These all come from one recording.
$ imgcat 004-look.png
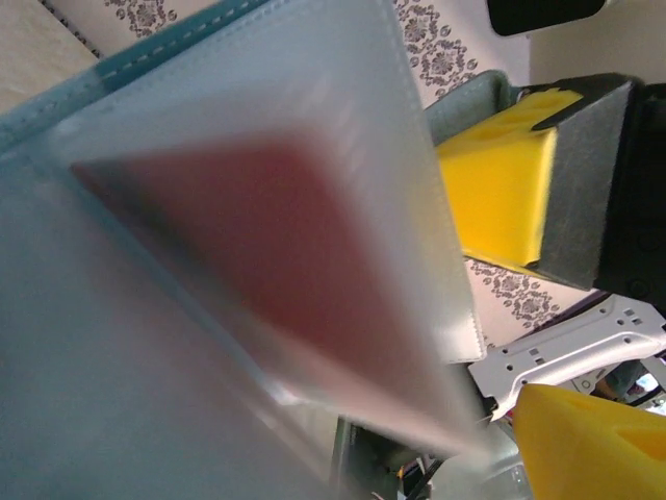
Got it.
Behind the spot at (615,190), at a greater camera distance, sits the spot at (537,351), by 278 millimetres.
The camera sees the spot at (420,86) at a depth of 597 millimetres.
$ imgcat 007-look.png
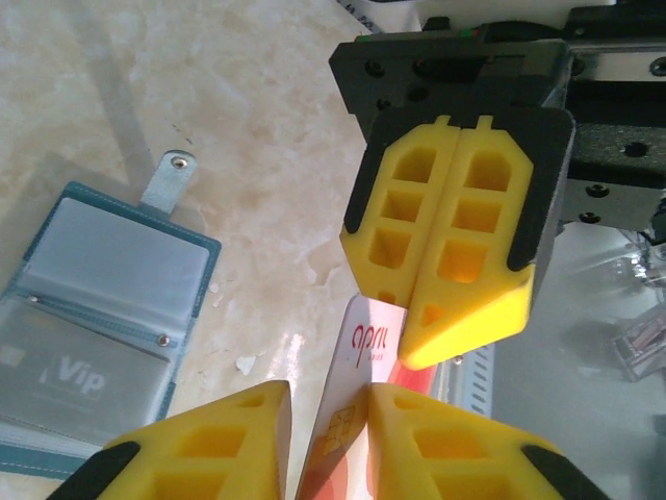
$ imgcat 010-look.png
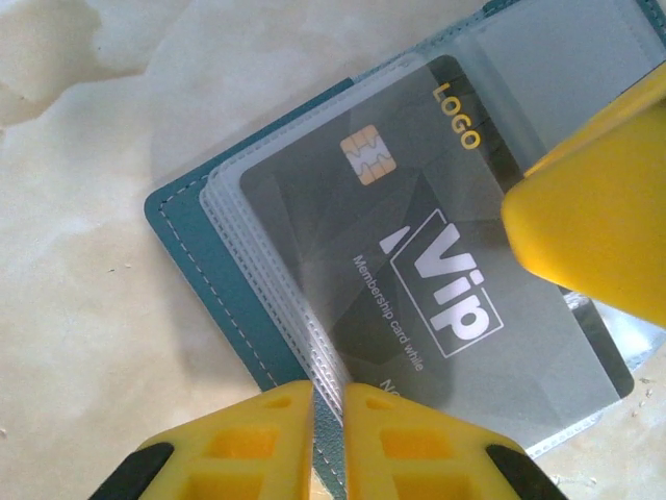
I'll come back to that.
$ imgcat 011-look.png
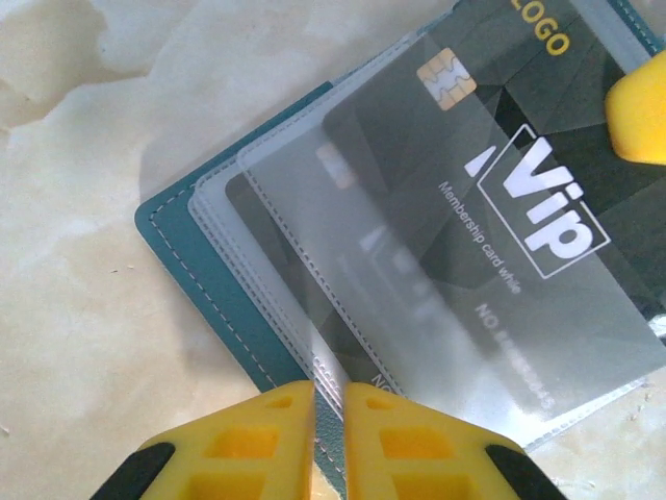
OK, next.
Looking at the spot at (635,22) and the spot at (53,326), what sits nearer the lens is the spot at (53,326).
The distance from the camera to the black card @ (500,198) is 86 millimetres.
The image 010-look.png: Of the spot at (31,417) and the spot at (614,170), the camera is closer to the spot at (614,170).
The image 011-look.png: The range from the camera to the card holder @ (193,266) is 92 millimetres.
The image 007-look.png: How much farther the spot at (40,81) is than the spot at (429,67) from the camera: 153 millimetres.
